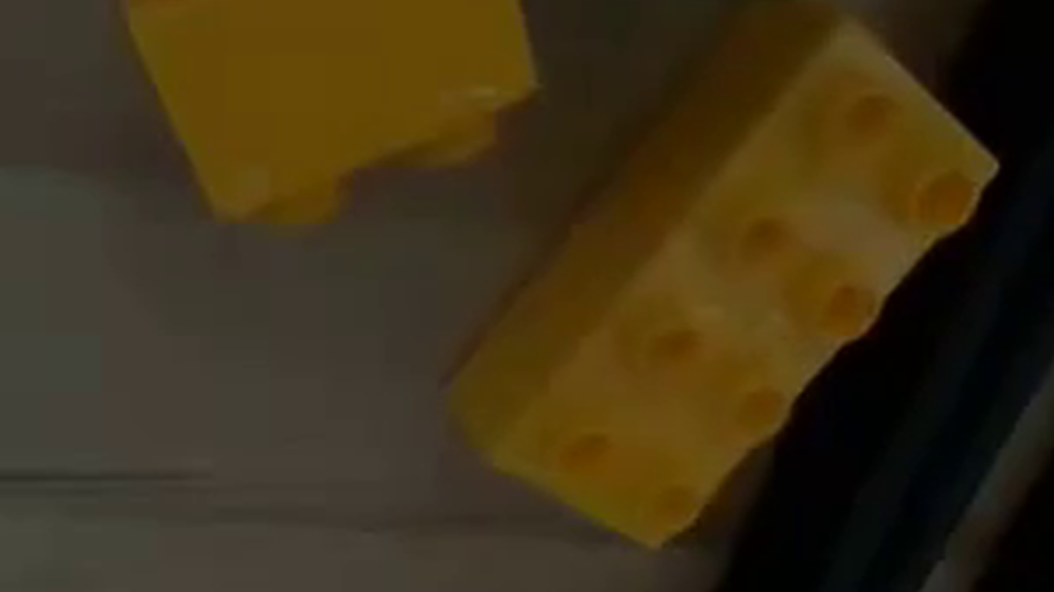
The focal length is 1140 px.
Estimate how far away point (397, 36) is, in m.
0.105
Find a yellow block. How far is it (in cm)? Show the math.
Location: (807, 169)
Edges: (554, 493), (893, 65)
Apparent span = sqrt((893 - 554)^2 + (493 - 65)^2) = 546 px
True span ≈ 6.5 cm
Depth = focal length * true span / apparent span = 1140 * 6.5 / 546 = 13.6 cm
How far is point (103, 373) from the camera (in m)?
0.147
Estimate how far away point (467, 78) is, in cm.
10.8
